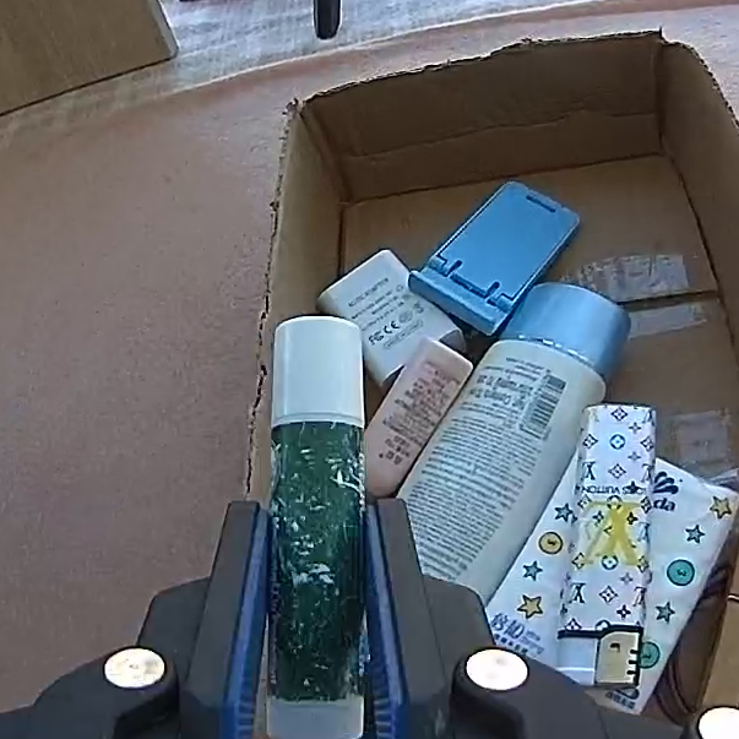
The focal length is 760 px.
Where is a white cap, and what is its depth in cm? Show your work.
Location: (320, 354)
Opposite edges: (272, 371), (362, 371)
Size in pixels = 362 - 272 = 90 px
True size ≈ 1.5 cm
Depth = focal length × true size / size in pixels = 760 × 1.5 / 90 = 12.7 cm
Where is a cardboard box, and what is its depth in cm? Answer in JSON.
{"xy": [619, 128], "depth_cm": 30.5}
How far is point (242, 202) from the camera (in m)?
0.382
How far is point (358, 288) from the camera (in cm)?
28.4
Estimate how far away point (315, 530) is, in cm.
11.3
